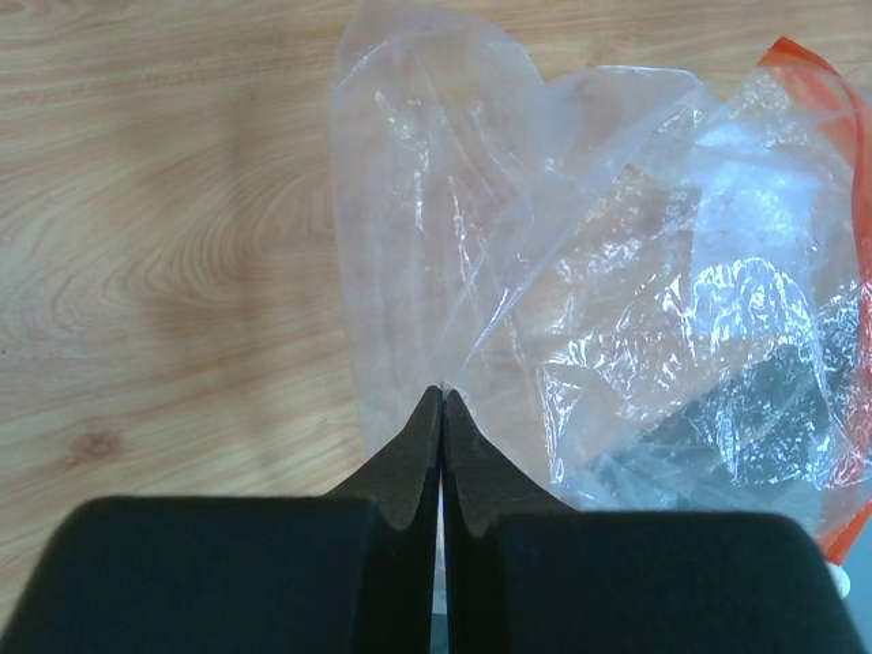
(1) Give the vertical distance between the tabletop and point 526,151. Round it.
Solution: Its height is 0.00 m.
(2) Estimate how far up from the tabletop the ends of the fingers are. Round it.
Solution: The drop is 0.09 m.
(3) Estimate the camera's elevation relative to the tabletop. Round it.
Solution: The camera is at 0.21 m.
